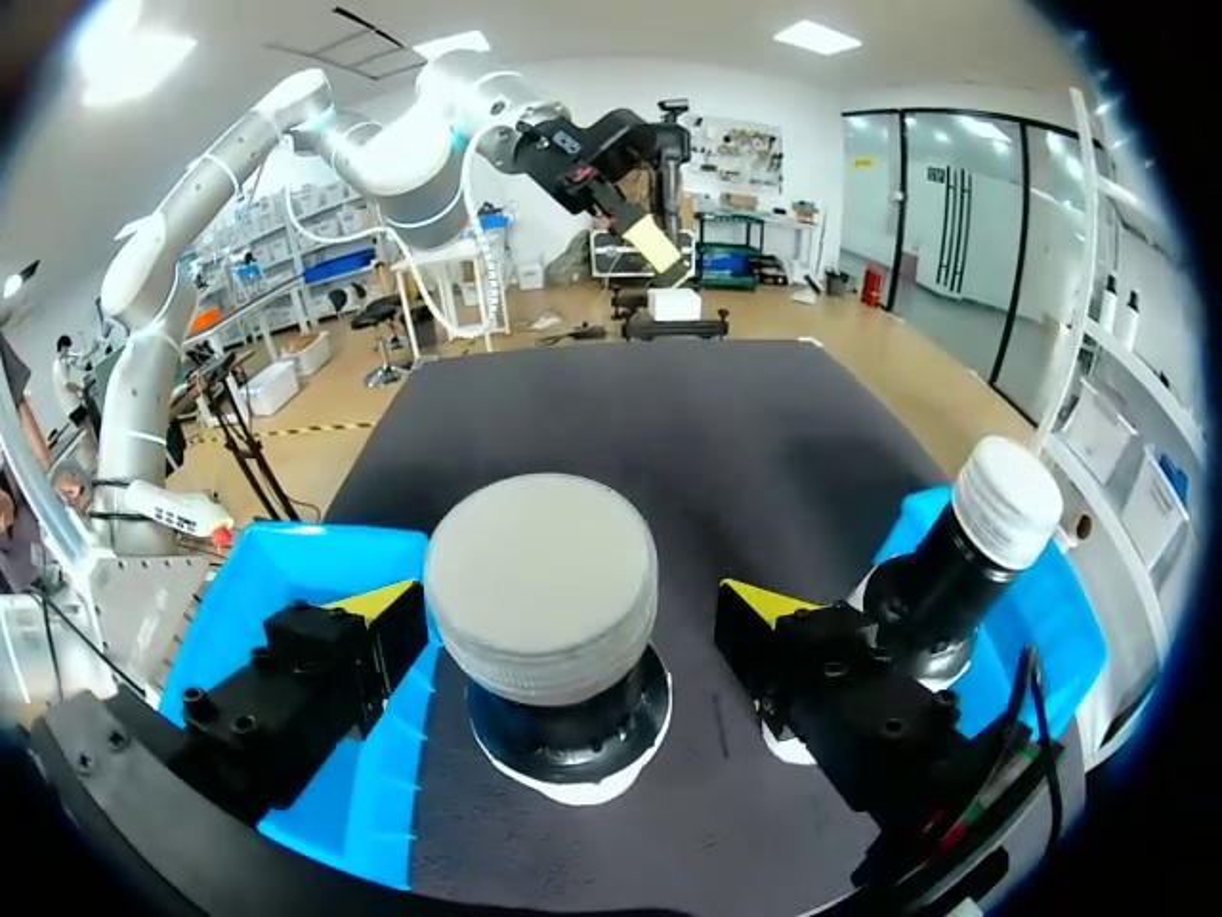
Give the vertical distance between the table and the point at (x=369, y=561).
5.3 cm.
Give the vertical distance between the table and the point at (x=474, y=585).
18.4 cm.
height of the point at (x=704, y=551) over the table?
0.0 cm.
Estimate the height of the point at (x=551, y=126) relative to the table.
31.0 cm.
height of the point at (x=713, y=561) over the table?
0.0 cm.
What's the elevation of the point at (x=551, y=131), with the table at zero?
30.4 cm.
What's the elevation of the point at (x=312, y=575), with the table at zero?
3.0 cm.
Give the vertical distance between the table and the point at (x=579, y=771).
12.7 cm.
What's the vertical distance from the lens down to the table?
24.8 cm.
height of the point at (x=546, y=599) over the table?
18.4 cm.
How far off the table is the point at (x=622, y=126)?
30.3 cm.
